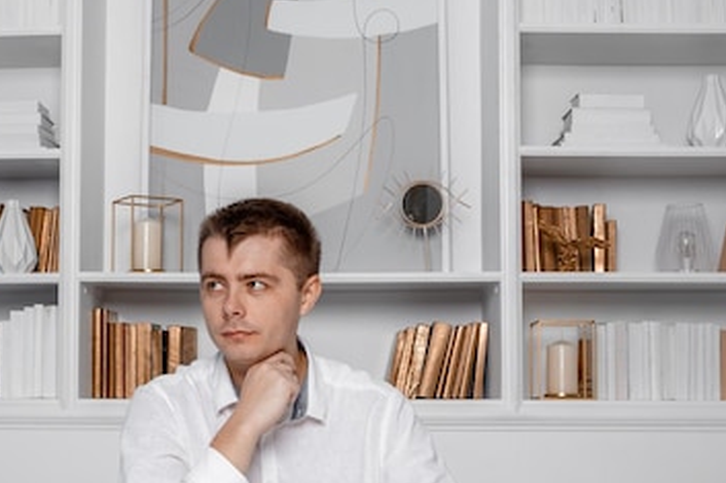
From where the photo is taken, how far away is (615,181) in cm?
375

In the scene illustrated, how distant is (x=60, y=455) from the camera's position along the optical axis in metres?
3.20

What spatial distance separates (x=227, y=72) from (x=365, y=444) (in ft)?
6.12

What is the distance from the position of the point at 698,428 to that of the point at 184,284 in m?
1.44

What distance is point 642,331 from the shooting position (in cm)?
342

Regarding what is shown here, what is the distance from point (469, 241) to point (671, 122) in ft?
2.30

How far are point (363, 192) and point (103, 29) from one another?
906mm

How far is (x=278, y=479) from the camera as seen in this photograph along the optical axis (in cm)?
201

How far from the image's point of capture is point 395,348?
351cm

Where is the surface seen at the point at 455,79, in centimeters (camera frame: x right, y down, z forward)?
(27, -47, 369)

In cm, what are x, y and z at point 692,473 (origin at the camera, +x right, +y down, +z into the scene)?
(84, 59, 323)

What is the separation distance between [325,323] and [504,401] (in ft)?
2.15

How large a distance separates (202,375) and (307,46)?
1795mm

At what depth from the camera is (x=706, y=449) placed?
3243 mm

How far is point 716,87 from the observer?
3573 millimetres

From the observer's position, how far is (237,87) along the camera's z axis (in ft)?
12.0

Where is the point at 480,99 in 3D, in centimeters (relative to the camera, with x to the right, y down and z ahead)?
(34, -41, 369)

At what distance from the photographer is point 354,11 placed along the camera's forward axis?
12.1ft
